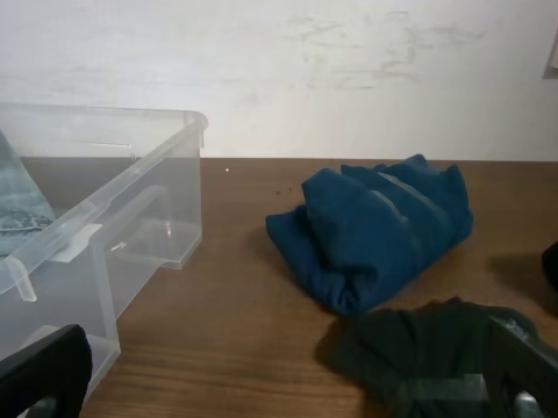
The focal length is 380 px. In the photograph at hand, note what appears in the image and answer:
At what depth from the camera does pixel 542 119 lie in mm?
561

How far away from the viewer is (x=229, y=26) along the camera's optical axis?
52.6 cm

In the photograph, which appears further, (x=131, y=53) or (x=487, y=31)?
(x=131, y=53)

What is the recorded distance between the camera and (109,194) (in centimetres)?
24.5

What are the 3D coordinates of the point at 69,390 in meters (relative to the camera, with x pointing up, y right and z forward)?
(-0.041, -0.048, 0.084)

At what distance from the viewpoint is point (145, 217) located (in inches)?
12.53

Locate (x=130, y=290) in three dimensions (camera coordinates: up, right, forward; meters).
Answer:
(-0.073, -0.132, 0.333)

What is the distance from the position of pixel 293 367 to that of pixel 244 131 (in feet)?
1.350

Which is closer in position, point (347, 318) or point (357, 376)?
point (357, 376)

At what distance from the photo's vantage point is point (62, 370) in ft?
0.252

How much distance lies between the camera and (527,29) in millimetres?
502

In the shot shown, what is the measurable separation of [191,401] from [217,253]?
167 millimetres

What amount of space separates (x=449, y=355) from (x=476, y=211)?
0.879 ft

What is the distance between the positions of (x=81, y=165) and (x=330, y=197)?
305 millimetres

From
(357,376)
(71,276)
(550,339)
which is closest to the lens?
(71,276)

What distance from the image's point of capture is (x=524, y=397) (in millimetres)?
71

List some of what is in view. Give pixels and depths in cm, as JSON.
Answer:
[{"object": "blue garment", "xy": [377, 232], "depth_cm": 29.8}]

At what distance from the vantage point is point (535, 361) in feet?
0.229
